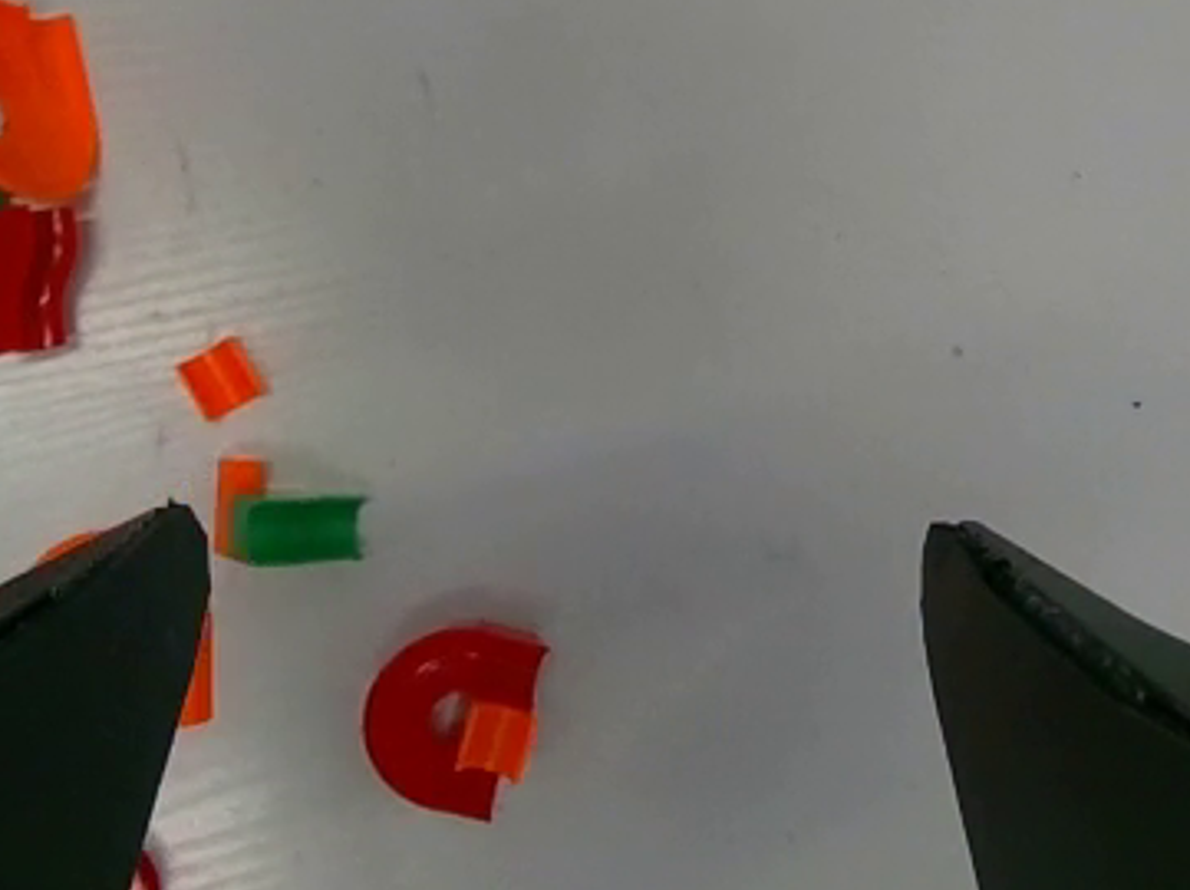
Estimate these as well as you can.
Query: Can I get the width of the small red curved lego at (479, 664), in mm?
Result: Best guess: 41 millimeters.
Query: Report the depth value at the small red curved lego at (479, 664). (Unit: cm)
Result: The camera is 31.5 centimeters from the small red curved lego at (479, 664).
